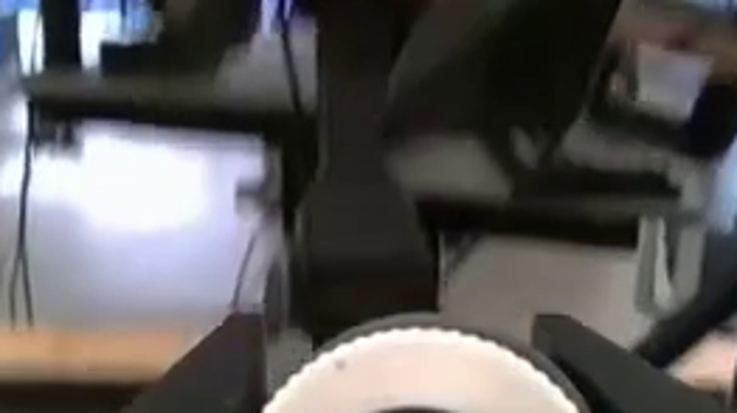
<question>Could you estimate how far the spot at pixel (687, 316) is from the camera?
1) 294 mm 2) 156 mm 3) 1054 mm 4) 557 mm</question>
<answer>4</answer>
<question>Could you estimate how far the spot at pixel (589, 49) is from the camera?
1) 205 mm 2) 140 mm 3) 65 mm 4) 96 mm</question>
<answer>1</answer>
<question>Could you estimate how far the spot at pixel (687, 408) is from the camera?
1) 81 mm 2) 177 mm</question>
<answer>1</answer>
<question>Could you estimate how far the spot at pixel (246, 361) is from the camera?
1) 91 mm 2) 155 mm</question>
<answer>1</answer>
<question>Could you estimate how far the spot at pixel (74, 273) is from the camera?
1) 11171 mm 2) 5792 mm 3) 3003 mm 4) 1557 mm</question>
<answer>3</answer>
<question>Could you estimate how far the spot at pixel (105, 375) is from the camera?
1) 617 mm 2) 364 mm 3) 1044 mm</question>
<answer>1</answer>
